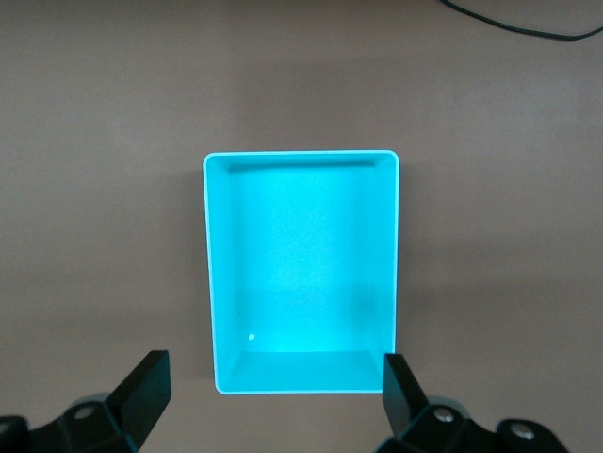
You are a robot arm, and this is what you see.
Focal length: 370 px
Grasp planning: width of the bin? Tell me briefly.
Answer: About 234 millimetres, judging by the image.
